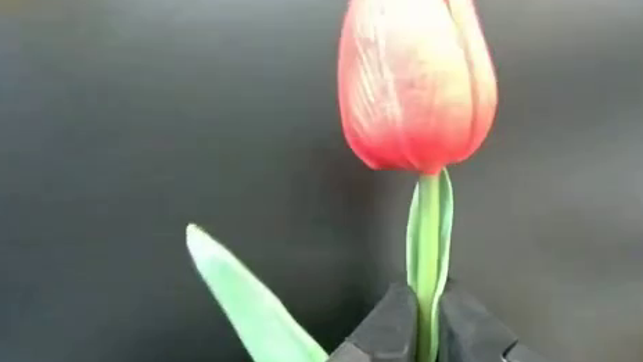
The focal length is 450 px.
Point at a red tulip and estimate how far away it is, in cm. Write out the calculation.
Location: (416, 70)
Edges: (338, 72), (492, 72)
Apparent span = 492 − 338 = 154 px
True span ≈ 3.4 cm
Distance = focal length × true span ÷ apparent span = 450 × 3.4 ÷ 154 = 9.9 cm
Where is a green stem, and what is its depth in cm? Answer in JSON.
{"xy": [427, 185], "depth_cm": 10.4}
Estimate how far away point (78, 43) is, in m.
0.130
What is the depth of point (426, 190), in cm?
10.4
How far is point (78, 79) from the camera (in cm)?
12.8
